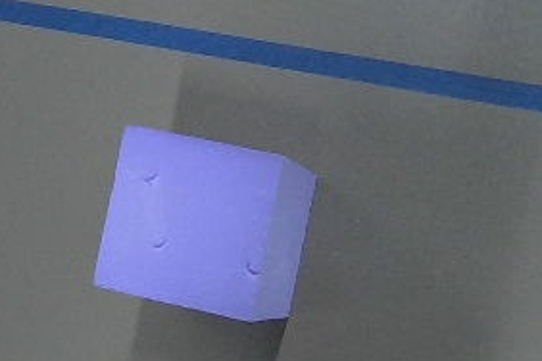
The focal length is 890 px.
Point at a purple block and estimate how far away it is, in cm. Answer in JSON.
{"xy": [204, 227], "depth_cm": 31.5}
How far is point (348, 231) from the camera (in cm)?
36.8
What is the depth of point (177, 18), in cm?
38.1
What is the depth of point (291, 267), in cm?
35.6
